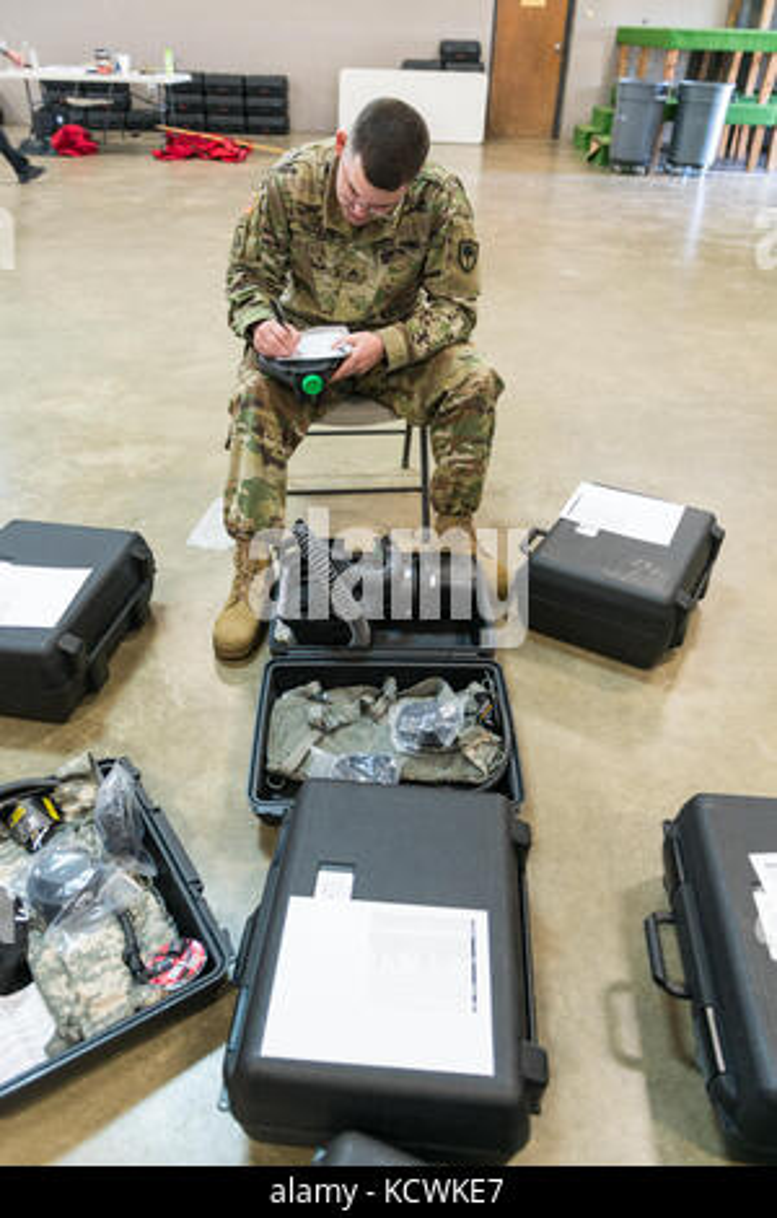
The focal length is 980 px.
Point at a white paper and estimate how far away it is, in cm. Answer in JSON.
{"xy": [382, 986], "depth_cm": 117.9}
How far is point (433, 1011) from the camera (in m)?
1.162
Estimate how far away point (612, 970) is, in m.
1.409
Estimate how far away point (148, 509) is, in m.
2.372
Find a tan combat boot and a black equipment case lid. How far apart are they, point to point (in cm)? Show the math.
Tan combat boot: at (244, 607), depth ≈ 193.4 cm
Black equipment case lid: at (485, 1006), depth ≈ 116.6 cm
Offset in the image plane ≈ 62.1 cm
Depth offset = 193.4 − 116.6 = 76.8 cm
Straight-line distance = √(offset in the image plane² + depth offset²) = √(62.1² + 76.8²) = 98.8 cm
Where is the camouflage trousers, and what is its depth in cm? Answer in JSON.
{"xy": [410, 400], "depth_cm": 201.4}
